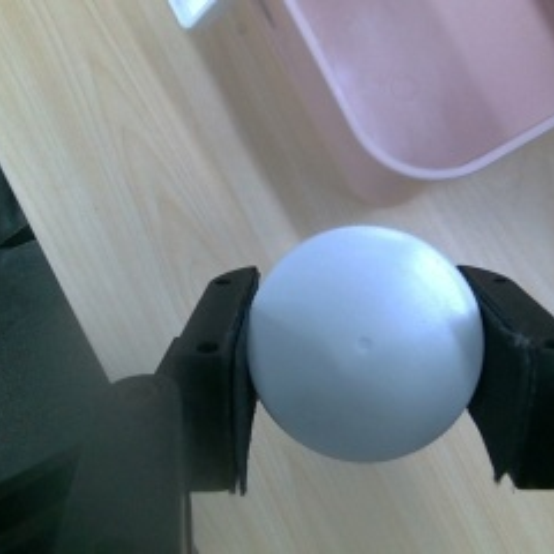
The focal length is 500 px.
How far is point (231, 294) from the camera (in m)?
0.09
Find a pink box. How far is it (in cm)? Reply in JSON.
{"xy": [439, 79], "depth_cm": 25.9}
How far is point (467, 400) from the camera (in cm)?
8.5
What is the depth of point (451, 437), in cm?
26.9
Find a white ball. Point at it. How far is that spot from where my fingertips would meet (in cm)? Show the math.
Where the fingertips would meet: pixel (350, 305), depth ≈ 11.2 cm
White ball: pixel (363, 324), depth ≈ 8.3 cm
Forward = object depth − fingertip depth = 8.3 − 11.2 = -2.9 cm
Right of the fingertips ≈ 0.0 cm
Down from the fingertips ≈ 0.1 cm
Total distance = √(forward² + right² + down²) = √((-2.9)² + 0.0² + 0.1²) = 2.9 cm
